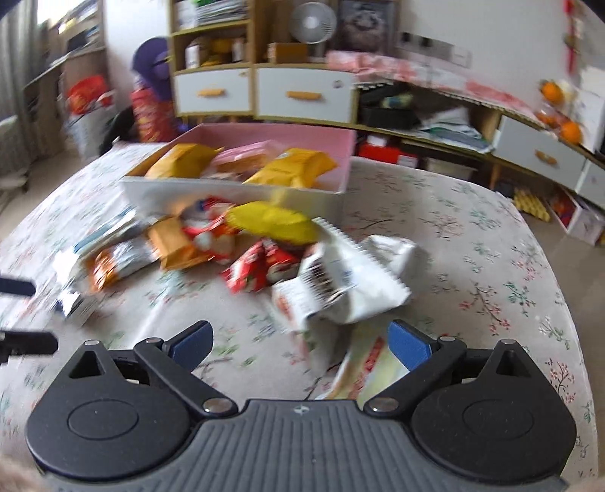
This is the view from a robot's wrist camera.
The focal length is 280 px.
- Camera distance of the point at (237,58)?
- 97.5 cm.
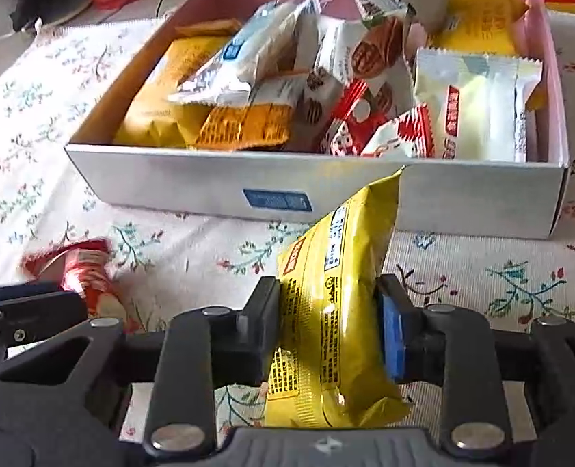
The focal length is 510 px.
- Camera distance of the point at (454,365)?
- 7.5 cm.
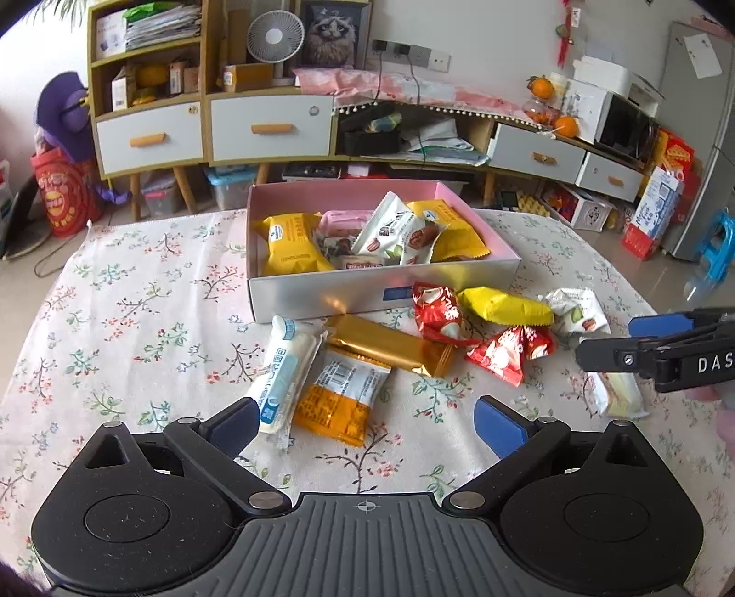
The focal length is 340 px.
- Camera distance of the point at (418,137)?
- 102.8 cm.
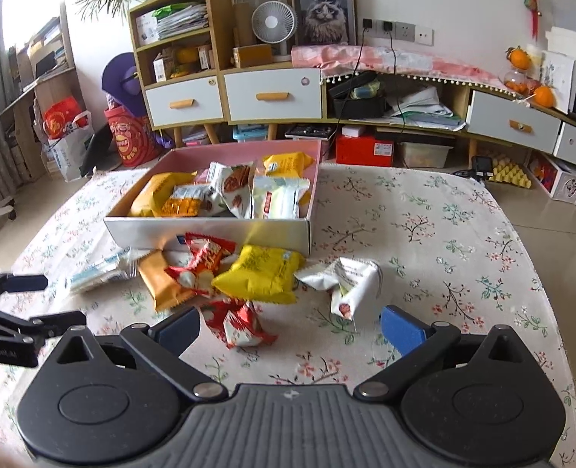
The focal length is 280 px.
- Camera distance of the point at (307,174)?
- 34.8 cm.
